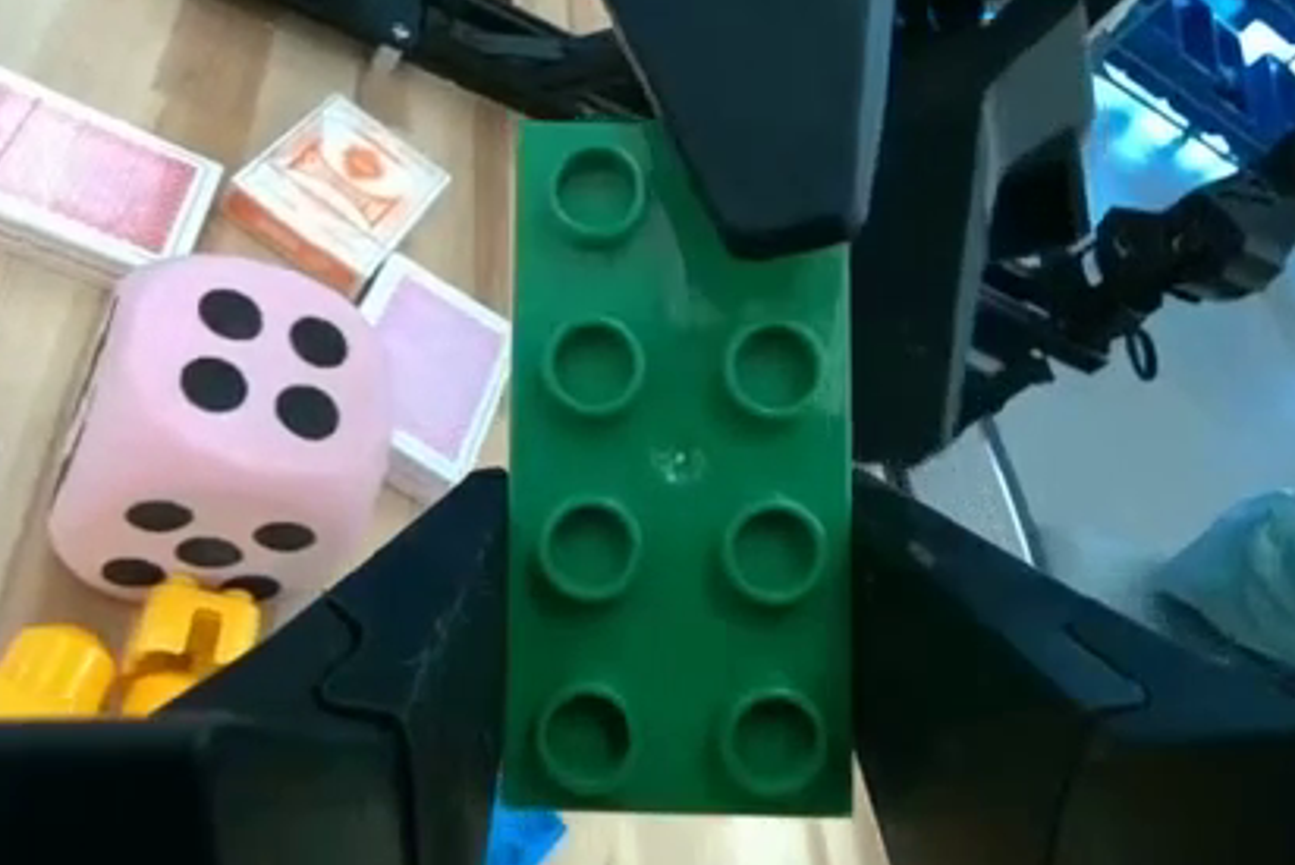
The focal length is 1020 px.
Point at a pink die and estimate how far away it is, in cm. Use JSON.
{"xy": [221, 473], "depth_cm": 25.7}
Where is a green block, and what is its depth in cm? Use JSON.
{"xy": [683, 596], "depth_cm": 9.1}
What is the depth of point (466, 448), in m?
0.388
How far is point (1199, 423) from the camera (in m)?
3.245
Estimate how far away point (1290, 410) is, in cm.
373.7
